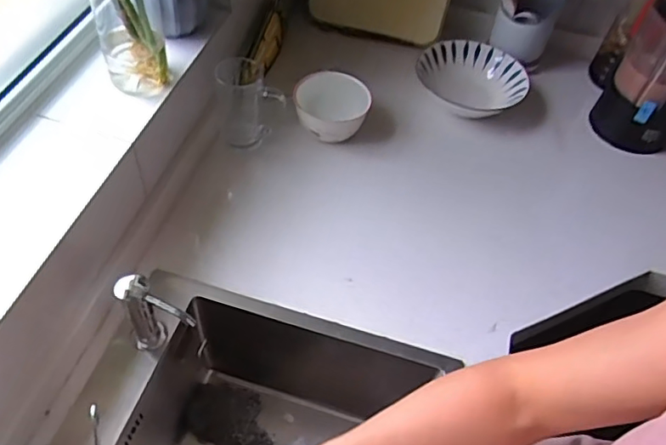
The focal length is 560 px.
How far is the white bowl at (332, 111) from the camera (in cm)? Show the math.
Opposite edges: (293, 99), (372, 99)
Actual size ≈ 13.6 cm
Apparent size = 372 − 293 = 79 px
Distance from the camera = focal length × actual size ÷ apparent size = 560 × 13.6 ÷ 79 = 96.4 cm
